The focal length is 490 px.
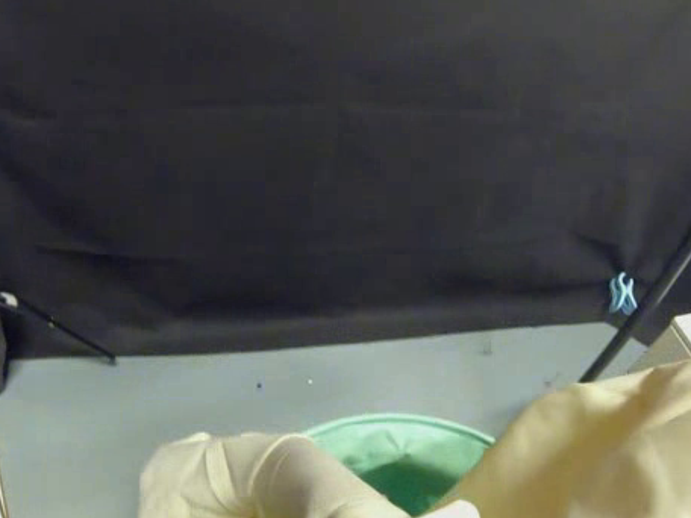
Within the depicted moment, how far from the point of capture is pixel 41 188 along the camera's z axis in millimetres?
707

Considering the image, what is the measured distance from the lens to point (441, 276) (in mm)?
997

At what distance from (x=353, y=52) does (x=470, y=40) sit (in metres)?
0.175

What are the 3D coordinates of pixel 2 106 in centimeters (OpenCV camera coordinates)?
(-52.9, -29.3, 58.7)

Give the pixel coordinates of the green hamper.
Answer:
(414,453)

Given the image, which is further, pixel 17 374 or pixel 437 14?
pixel 17 374

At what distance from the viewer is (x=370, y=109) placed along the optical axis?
2.344 feet

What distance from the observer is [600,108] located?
73.6 cm

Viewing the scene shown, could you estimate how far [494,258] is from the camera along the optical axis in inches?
38.59

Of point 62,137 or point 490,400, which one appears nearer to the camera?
point 62,137

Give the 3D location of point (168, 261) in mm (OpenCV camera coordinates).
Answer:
(-329, -1, 864)

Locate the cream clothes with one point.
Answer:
(612, 497)

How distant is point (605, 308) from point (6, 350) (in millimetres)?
1503

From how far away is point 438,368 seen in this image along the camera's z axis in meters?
1.043

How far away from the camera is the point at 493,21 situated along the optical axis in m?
0.620

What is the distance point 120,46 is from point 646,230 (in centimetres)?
110.1

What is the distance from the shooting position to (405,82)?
68.8 centimetres

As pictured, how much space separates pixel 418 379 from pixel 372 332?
0.518 feet
